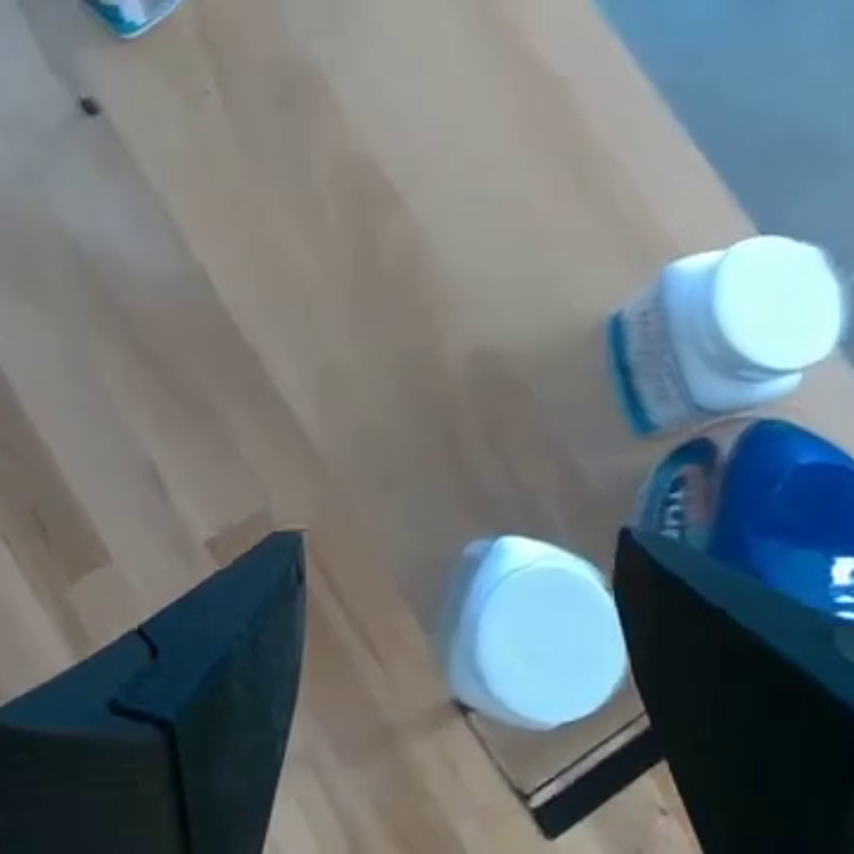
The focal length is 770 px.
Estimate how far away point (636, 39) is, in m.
1.472
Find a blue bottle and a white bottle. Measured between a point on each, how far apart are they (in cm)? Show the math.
Blue bottle: at (802, 511), depth ≈ 19.5 cm
White bottle: at (734, 323), depth ≈ 20.8 cm
Offset in the image plane ≈ 5.1 cm
Depth offset = 20.8 - 19.5 = 1.3 cm
Distance = √(offset in the image plane² + depth offset²) = √(5.1² + 1.3²) = 5.3 cm
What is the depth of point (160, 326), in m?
0.436
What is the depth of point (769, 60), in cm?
149.1
